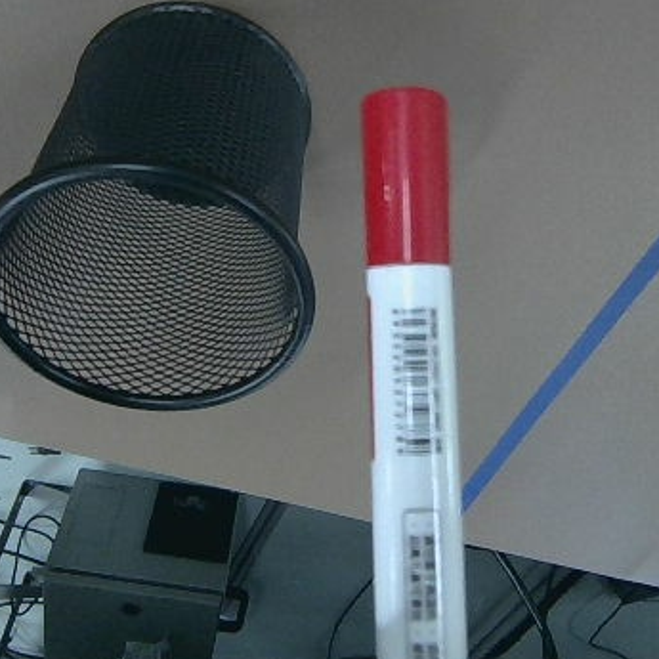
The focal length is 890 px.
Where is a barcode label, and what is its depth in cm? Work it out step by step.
Pixel: (415, 325)
Edges: (413, 308), (418, 453)
Size in the image = √((418 - 413)² + (453 - 308)²) = 145 px
True size ≈ 2.3 cm
Depth = focal length · true size / size in the image = 890 · 2.3 / 145 = 14.1 cm
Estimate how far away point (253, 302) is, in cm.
28.4
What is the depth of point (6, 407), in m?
0.43
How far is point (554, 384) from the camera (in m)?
0.42
